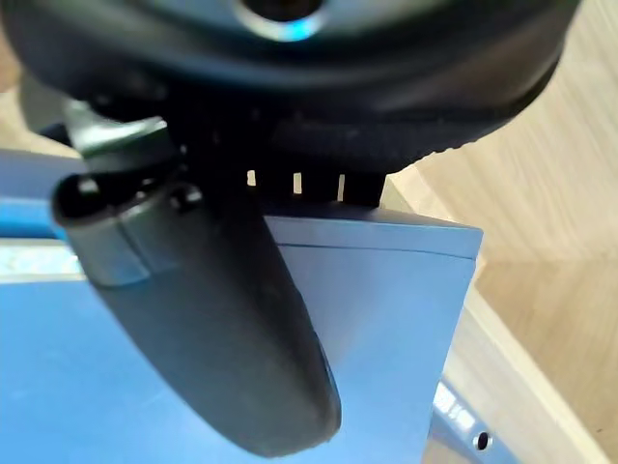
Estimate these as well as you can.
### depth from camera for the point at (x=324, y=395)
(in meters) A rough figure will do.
0.08

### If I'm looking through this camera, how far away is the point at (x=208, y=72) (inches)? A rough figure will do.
2

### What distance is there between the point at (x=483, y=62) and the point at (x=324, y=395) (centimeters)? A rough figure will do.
9

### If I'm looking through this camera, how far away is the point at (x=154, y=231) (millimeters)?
49

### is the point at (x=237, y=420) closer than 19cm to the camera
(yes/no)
yes

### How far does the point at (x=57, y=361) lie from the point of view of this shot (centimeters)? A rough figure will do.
7

